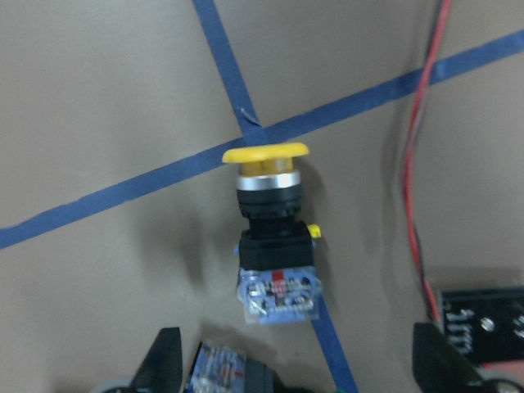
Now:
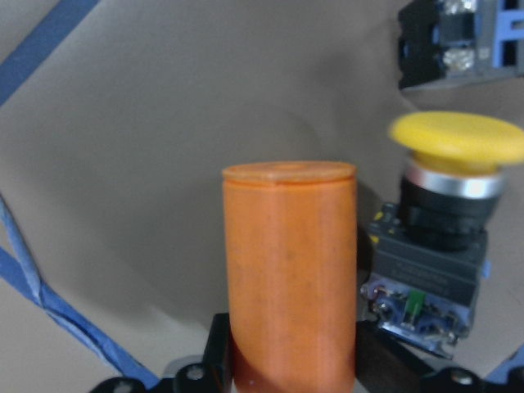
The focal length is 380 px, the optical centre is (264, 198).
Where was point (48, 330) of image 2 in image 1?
out of view
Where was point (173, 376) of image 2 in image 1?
on the gripper
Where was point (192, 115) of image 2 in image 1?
[44, 349]
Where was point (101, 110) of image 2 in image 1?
out of view
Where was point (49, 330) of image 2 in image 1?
out of view
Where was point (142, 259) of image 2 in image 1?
out of view
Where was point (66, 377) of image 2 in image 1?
out of view
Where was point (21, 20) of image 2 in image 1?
out of view
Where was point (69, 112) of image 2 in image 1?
out of view
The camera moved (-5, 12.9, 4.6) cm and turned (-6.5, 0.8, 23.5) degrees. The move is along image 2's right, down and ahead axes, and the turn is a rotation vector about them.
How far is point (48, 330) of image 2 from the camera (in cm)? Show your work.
In image 1: out of view, so can't triangulate
Estimated depth ≈ 16.8 cm
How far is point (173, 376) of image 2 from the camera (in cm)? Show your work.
In image 1: it moves with the camera, so can't triangulate
Estimated depth ≈ 11.0 cm
